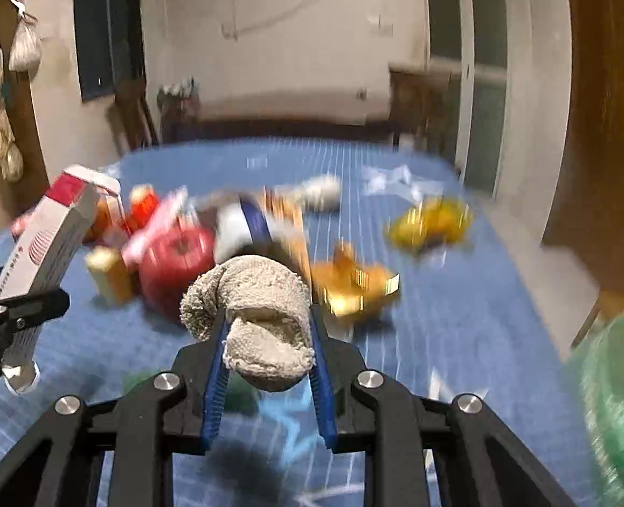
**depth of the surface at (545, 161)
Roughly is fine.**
around 68 in

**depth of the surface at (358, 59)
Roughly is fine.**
around 76 in

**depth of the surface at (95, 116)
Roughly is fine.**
around 58 in

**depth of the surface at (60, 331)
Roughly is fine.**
around 9 in

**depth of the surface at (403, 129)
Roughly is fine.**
around 46 in

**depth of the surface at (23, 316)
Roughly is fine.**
around 5 in

